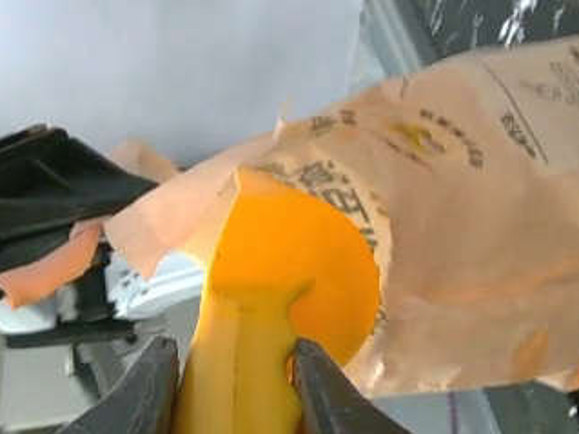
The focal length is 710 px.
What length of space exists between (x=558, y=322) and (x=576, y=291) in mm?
12

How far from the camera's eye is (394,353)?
22.8 centimetres

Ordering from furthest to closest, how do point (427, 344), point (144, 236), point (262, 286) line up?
point (144, 236) → point (427, 344) → point (262, 286)

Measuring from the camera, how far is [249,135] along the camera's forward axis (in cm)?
95.7

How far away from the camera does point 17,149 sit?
0.33m

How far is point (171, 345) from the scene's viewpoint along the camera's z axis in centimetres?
13.0

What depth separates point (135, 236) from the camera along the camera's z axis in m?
0.27

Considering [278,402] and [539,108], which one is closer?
[278,402]

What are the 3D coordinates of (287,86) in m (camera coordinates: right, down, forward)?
(-0.003, -0.162, 0.901)

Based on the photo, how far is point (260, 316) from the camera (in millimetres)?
139

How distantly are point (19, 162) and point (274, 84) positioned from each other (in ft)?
1.94

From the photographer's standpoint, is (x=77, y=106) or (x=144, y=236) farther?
(x=77, y=106)

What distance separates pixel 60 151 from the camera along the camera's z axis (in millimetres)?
344

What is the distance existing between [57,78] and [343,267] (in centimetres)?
72.6

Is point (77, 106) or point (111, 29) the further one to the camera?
point (77, 106)

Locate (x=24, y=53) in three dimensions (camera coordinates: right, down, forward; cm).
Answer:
(-29.4, -18.1, 78.1)

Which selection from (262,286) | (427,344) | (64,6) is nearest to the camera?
(262,286)

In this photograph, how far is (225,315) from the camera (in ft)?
0.46

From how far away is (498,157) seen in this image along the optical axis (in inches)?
9.31

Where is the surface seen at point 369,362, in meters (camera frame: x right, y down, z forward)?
(0.025, 0.046, 0.227)

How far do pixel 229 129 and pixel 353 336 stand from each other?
0.79 meters

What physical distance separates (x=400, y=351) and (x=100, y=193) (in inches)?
6.07

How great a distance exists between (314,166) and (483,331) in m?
0.08
